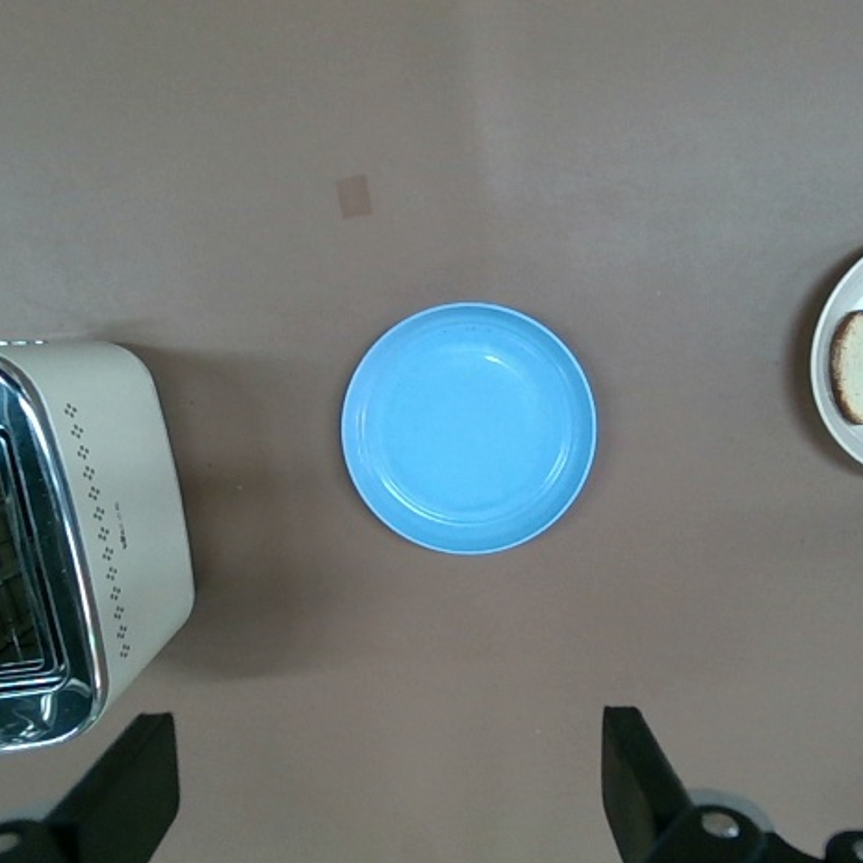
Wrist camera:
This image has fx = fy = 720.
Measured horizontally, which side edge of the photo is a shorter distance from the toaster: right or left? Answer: left
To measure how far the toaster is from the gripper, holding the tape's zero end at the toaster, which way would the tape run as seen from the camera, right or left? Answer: right
